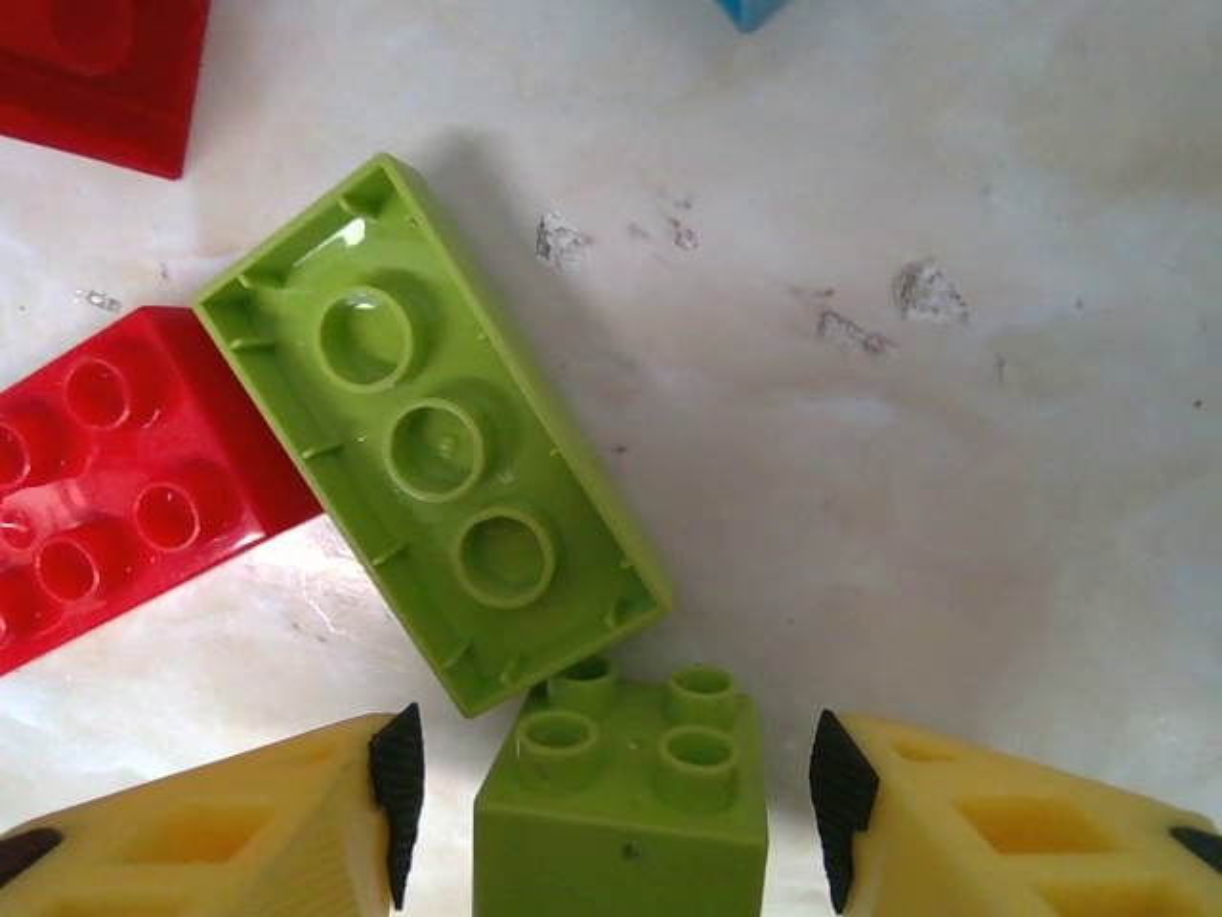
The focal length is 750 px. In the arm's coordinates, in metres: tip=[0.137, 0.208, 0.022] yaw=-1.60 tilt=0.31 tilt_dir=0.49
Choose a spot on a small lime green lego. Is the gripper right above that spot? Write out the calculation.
Small lime green lego: at (621, 801)
Spot straight below the gripper: (616, 750)
Error right in the image ≈ 0.002 m
Error up in the image ≈ 0.001 m
Image right, in the arm's axes = (cos(yaw), sin(yaw)) = (cos(-1.60), sin(-1.60)) = (-0.029, -1.000)
Image up, in the arm's axes = (-sin(yaw), cos(yaw)) = (1.000, -0.029)
Move = error right * image right + error up * image up = 0.002 * (-0.029, -1.000) + 0.001 * (1.000, -0.029) = (0.001, -0.002) m
New position = tip + move = (0.137, 0.208) + (0.001, -0.002) = (0.138, 0.206) m
Distance to move = sqrt(0.001^2 + (-0.002)^2) = 0.002 m
Lined up (within 0.02 m)? 0.002 < 0.02, so yes
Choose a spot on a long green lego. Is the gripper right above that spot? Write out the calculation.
Long green lego: at (430, 432)
Spot straight below the gripper: (616, 750)
Error right in the image ≈ -0.025 m
Error up in the image ≈ 0.039 m
Image right, in the arm's axes = (cos(yaw), sin(yaw)) = (cos(-1.60), sin(-1.60)) = (-0.029, -1.000)
Image up, in the arm's axes = (-sin(yaw), cos(yaw)) = (1.000, -0.029)
Move = error right * image right + error up * image up = -0.025 * (-0.029, -1.000) + 0.039 * (1.000, -0.029) = (0.040, 0.024) m
New position = tip + move = (0.137, 0.208) + (0.040, 0.024) = (0.177, 0.232) m
Distance to move = sqrt(0.040^2 + 0.024^2) = 0.047 m
Lined up (within 0.02 m)? 0.047 >= 0.02, so no
